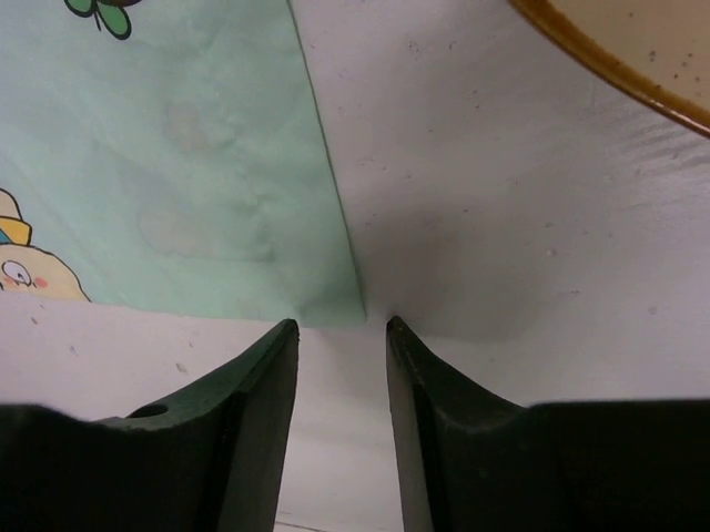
the point at [609, 368] depth value (centimetres) = 12
the point at [384, 282] z distance from camera (centimetres) = 13
the point at [221, 387] depth (centimetres) = 9
the point at [362, 274] depth estimate (centimetres) = 14
excess range of the point at [84, 212] relative to the point at [296, 141] (centimetres) = 5
the point at [415, 329] distance to camera (centimetres) = 14
